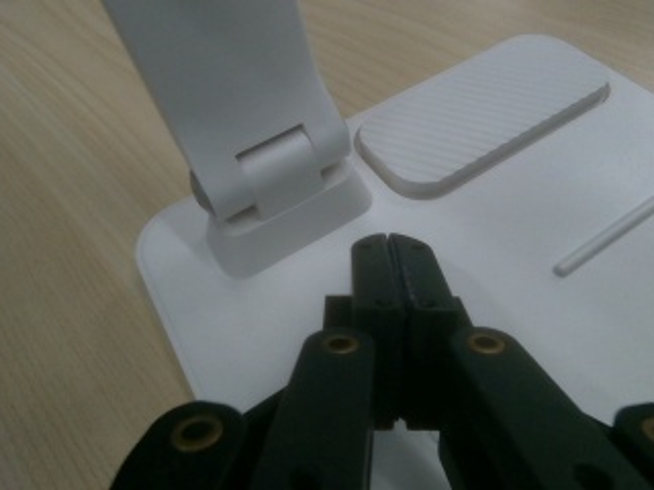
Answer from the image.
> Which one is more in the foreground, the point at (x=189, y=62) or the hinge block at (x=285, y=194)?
The point at (x=189, y=62).
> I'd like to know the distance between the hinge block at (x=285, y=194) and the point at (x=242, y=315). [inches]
1.3 inches.
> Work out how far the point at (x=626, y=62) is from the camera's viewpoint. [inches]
7.2 inches.
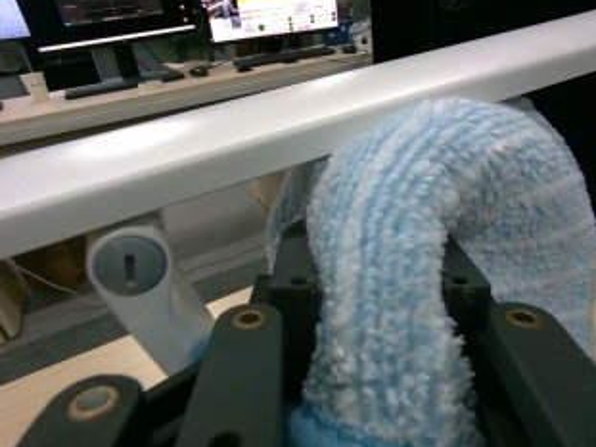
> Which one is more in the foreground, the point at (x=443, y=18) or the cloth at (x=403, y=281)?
The cloth at (x=403, y=281).
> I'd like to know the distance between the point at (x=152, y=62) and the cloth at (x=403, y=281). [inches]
83.3 inches.
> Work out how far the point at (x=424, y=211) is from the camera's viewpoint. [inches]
3.1 inches.
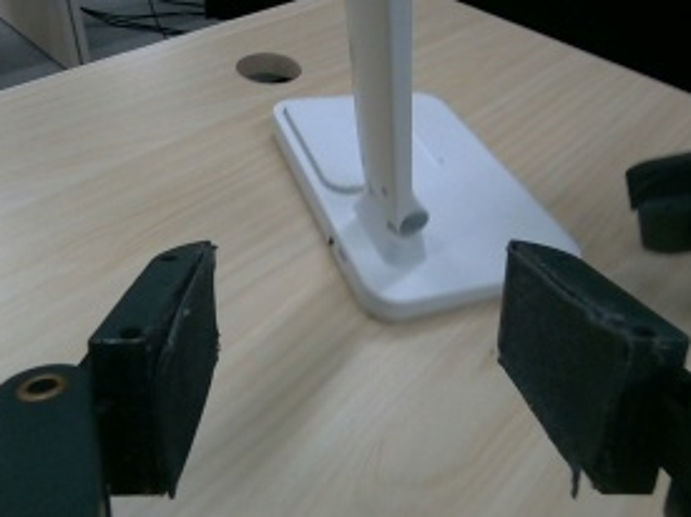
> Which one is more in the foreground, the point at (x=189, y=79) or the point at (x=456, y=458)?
The point at (x=456, y=458).
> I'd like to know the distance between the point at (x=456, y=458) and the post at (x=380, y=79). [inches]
5.8 inches.
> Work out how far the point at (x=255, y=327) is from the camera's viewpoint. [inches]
9.6 inches.
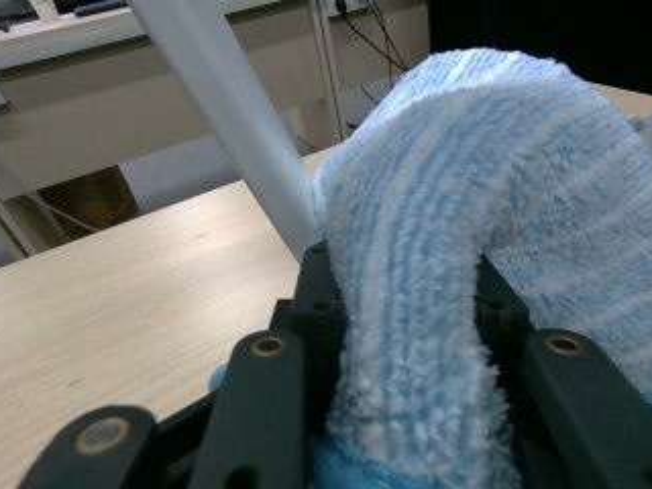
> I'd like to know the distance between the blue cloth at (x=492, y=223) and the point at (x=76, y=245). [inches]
18.1 inches.
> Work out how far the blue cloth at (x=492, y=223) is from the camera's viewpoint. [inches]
3.4 inches.
